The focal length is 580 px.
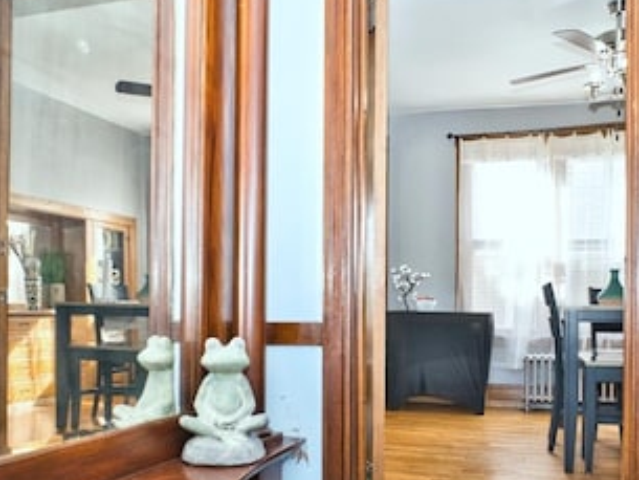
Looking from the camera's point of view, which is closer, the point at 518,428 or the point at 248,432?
the point at 248,432

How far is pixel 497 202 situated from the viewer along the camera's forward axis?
5.42 meters

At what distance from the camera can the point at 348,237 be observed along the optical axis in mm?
1857

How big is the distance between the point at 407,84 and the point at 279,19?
3279mm

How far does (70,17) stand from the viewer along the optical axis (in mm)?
1540

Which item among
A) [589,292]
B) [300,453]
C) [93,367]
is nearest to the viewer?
[93,367]

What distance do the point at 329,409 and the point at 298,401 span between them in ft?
0.40

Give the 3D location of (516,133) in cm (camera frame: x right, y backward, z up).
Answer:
(185, -544, 97)

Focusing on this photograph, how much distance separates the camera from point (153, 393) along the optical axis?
5.27ft

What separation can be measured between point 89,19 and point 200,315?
31.5 inches

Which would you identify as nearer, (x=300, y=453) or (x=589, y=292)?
(x=300, y=453)

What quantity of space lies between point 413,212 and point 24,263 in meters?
4.71

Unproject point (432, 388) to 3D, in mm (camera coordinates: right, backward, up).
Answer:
(965, -4737, -1264)

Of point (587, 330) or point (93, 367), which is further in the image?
point (587, 330)

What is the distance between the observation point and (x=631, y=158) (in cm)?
161

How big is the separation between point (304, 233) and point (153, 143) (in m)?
0.52

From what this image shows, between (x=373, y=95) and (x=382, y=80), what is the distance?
7 cm

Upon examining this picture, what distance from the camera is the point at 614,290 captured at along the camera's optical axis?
11.0 feet

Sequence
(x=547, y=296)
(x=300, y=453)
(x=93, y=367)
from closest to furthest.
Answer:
(x=93, y=367), (x=300, y=453), (x=547, y=296)

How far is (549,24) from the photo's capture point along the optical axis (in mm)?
3997

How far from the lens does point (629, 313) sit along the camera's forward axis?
156 cm

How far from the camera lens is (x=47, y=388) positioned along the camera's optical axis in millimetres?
1321

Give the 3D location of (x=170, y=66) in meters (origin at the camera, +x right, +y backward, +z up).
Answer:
(-0.41, -1.79, 0.48)
